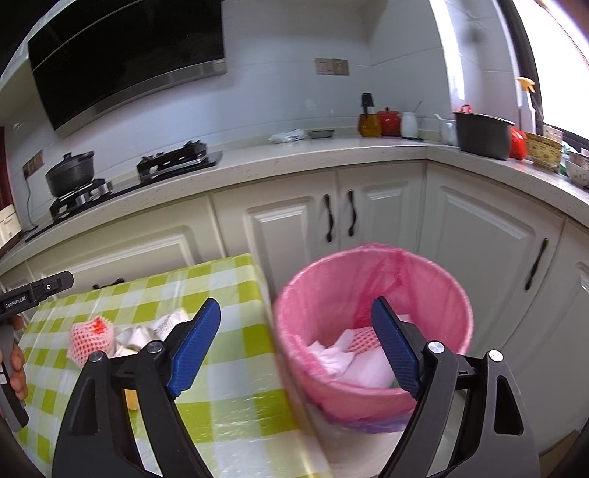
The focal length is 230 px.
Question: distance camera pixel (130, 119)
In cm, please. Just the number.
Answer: 71.7

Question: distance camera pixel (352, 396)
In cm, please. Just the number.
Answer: 15.6

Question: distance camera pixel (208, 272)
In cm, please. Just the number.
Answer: 46.3

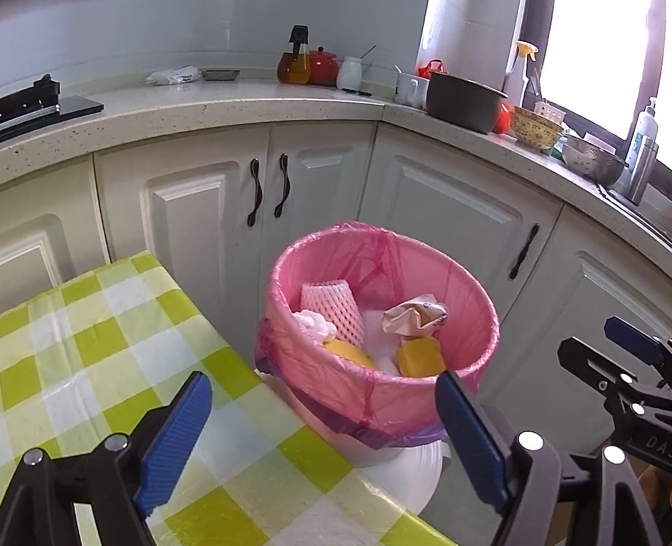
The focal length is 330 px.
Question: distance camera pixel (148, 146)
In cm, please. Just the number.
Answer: 36.8

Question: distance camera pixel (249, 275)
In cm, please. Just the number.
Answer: 66.6

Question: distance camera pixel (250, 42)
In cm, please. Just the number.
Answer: 88.7

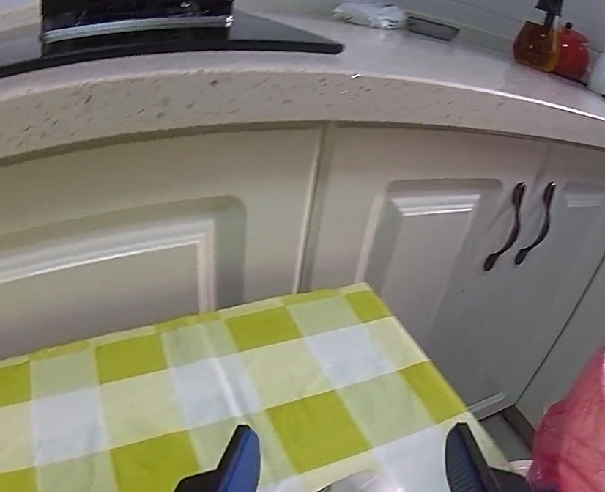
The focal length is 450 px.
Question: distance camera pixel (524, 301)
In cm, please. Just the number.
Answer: 66.5

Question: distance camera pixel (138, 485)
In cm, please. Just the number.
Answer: 23.9

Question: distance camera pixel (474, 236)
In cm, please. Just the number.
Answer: 51.3

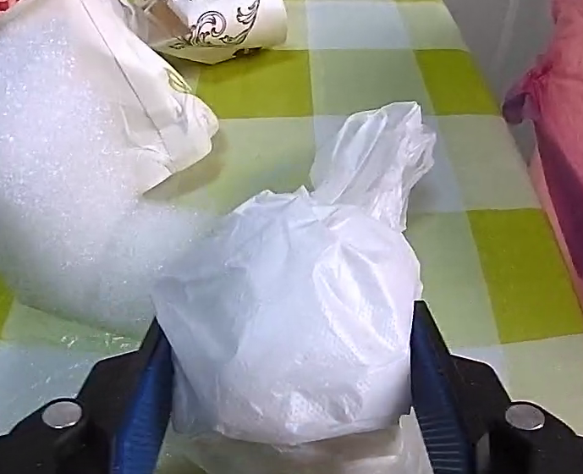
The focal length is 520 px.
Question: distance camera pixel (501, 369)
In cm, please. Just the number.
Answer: 15.4

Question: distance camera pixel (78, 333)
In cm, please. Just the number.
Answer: 16.5

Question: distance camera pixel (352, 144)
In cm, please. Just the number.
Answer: 15.8

